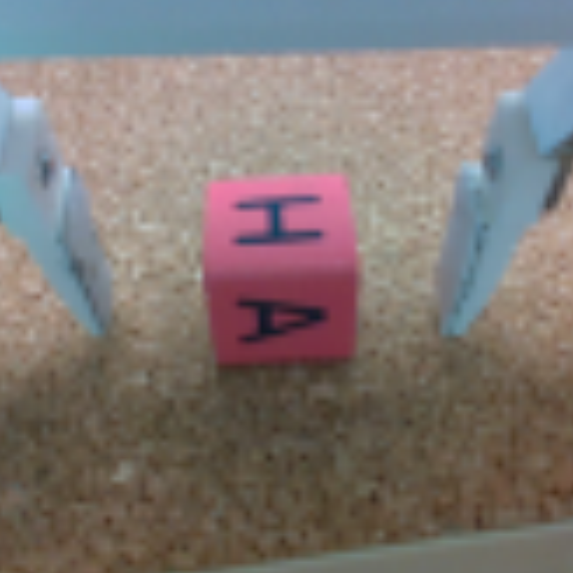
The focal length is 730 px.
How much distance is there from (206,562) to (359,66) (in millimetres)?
195

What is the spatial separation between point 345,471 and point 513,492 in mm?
37

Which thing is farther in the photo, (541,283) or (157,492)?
(541,283)

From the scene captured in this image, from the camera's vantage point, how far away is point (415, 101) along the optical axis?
0.264 metres

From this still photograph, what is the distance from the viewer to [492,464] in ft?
0.548

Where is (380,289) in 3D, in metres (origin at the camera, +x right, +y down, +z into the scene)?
(0.026, 0.001, 0.204)

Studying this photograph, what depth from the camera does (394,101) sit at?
0.265 m

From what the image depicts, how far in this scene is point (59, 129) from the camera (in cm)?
25.9

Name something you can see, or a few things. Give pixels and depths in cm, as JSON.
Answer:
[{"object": "grainy cork desk", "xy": [289, 464], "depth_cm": 16.9}, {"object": "pink cube", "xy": [289, 276], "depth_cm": 16.5}]

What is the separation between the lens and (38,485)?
0.550 ft

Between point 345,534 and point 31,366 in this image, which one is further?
point 31,366

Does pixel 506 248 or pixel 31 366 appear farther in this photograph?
pixel 31 366

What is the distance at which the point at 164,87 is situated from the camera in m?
0.275

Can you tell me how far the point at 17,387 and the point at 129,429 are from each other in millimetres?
32

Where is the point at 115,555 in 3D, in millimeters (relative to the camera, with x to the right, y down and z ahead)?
(-36, 57, 156)

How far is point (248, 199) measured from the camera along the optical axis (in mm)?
179

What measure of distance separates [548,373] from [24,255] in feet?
0.490

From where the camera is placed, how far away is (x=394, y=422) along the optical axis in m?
0.175
